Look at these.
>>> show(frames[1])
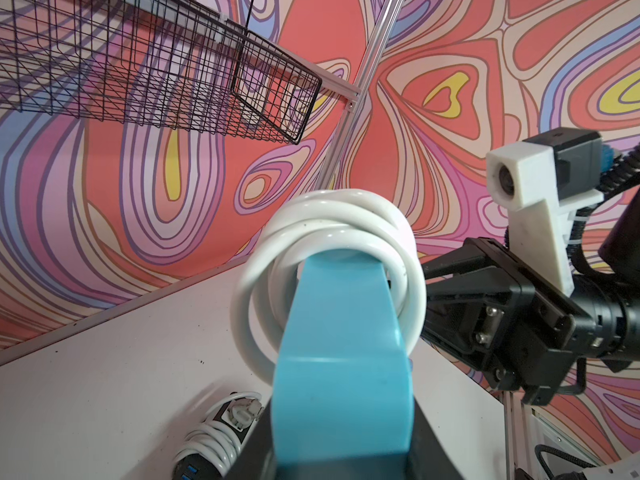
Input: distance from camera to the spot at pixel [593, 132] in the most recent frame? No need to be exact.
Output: 5 inches
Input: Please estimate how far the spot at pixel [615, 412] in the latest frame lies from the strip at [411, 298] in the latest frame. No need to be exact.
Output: 34 inches
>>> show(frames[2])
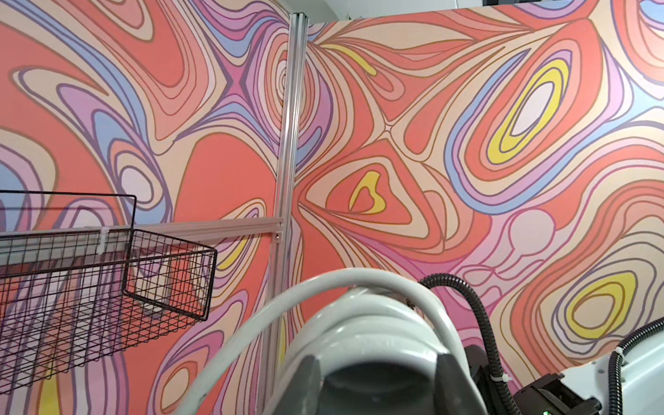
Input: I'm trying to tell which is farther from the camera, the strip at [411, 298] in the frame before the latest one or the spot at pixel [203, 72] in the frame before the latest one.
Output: the spot at pixel [203, 72] in the frame before the latest one
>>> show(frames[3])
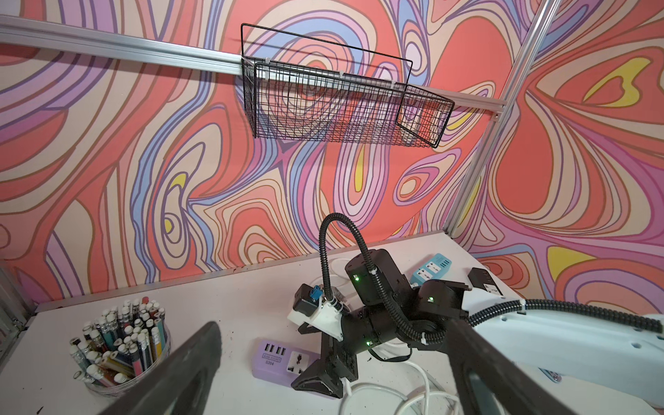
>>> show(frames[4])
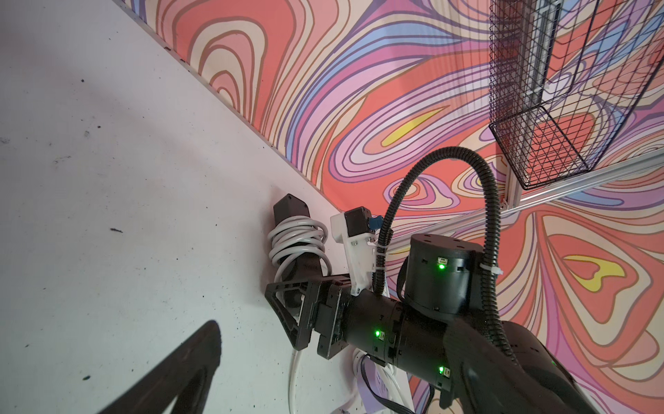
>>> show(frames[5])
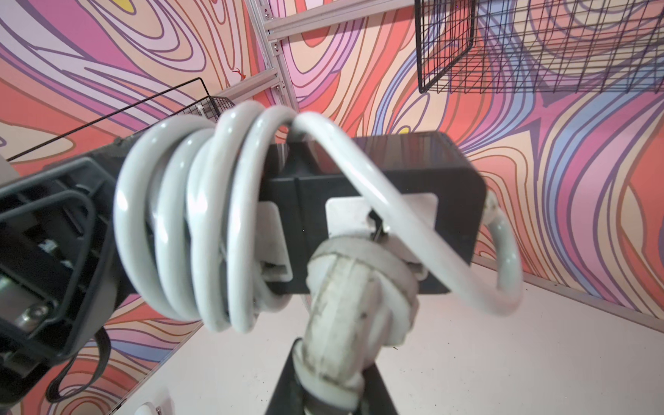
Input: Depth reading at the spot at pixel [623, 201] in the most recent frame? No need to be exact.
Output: 14 inches
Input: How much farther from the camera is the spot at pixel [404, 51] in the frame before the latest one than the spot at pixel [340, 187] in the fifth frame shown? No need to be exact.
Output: 12 inches
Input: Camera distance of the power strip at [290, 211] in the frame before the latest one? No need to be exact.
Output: 13 inches
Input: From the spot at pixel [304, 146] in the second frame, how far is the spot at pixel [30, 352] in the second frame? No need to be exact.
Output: 24 inches
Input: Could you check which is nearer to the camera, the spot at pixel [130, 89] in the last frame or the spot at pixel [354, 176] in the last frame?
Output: the spot at pixel [354, 176] in the last frame
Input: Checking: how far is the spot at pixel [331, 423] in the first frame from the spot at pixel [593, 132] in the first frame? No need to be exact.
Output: 7 inches
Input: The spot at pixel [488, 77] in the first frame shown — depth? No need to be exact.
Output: 22 inches
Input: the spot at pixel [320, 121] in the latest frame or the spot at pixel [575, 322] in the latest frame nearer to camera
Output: the spot at pixel [320, 121] in the latest frame
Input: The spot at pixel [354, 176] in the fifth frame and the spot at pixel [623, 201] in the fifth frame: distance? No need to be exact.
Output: 19 inches
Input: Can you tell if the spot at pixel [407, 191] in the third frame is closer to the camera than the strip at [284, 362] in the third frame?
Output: no
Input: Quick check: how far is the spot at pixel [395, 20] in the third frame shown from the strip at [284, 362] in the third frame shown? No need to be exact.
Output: 27 inches
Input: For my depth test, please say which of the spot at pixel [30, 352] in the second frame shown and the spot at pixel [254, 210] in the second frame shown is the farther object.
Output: the spot at pixel [254, 210] in the second frame shown
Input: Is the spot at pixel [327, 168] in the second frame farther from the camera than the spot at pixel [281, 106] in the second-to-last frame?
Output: yes
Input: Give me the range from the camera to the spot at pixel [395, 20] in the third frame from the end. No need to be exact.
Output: 20 inches
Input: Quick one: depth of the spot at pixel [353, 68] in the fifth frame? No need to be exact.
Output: 20 inches
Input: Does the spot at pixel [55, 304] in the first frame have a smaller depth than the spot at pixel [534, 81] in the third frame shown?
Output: yes
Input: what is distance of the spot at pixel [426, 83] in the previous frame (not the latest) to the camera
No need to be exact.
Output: 17 inches
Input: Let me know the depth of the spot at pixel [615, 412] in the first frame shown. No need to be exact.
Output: 23 inches
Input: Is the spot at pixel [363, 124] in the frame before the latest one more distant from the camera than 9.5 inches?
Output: yes
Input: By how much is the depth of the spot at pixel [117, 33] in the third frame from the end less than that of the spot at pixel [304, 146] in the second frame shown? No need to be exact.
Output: 23 inches
